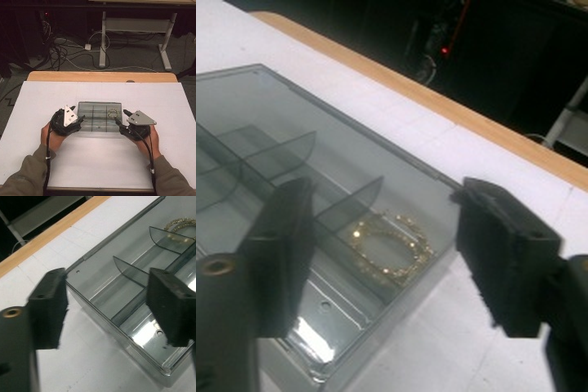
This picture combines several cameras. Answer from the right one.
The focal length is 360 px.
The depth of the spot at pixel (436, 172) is 0.199 m.
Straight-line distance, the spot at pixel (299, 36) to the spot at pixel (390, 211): 0.395 m.
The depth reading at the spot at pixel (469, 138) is 0.348 m.
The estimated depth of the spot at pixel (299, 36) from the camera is 0.505 m.
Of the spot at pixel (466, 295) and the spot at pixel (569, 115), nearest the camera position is the spot at pixel (466, 295).
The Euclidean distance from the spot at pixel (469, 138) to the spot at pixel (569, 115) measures 1.297 m.
